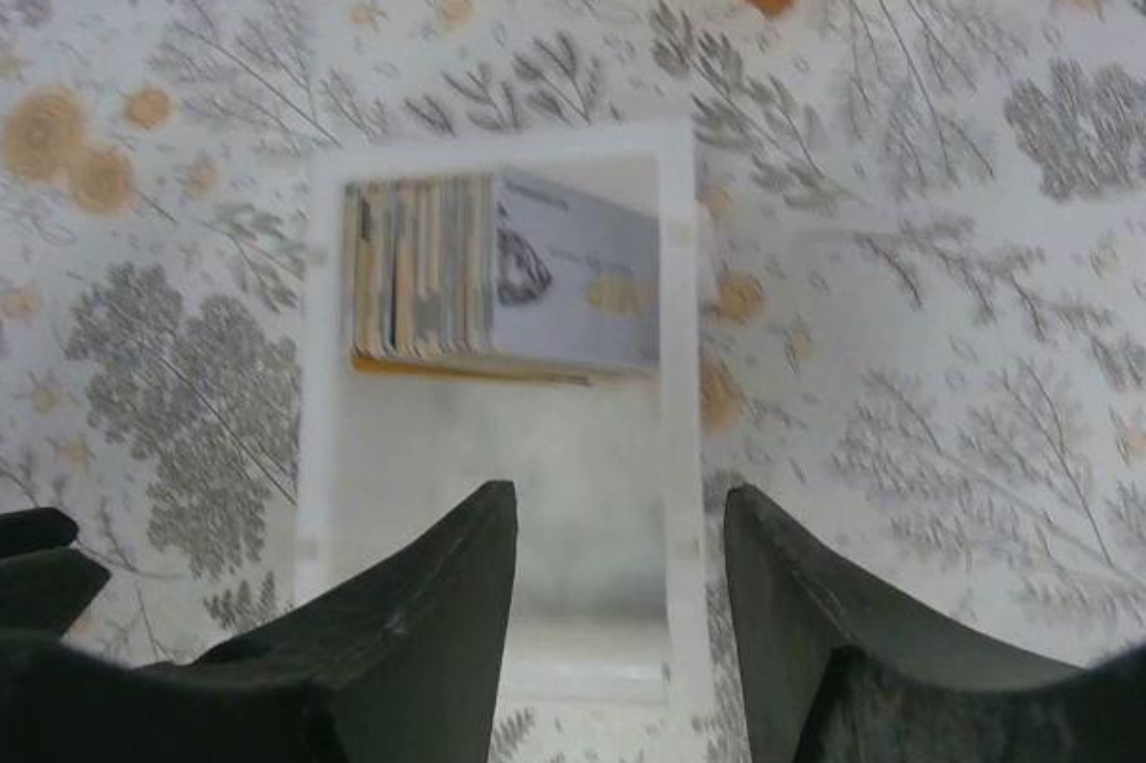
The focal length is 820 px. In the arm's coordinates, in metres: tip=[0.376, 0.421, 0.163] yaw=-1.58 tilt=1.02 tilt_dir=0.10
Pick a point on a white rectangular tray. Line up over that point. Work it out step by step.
White rectangular tray: at (686, 409)
Spot straight below the gripper: (674, 501)
Gap right in the image ~ 0.004 m
Gap up in the image ~ 0.026 m
Image right, in the arm's axes = (cos(yaw), sin(yaw)) = (cos(-1.58), sin(-1.58)) = (-0.009, -1.000)
Image up, in the arm's axes = (-sin(yaw), cos(yaw)) = (1.000, -0.009)
Move = gap right * image right + gap up * image up = 0.004 * (-0.009, -1.000) + 0.026 * (1.000, -0.009) = (0.026, -0.004) m
Goal = tip + move = (0.376, 0.421) + (0.026, -0.004) = (0.402, 0.417) m
Distance to move = sqrt(0.026**2 + (-0.004)**2) = 0.026 m
Lined up already (within 0.02 m)? 0.026 >= 0.02, so no
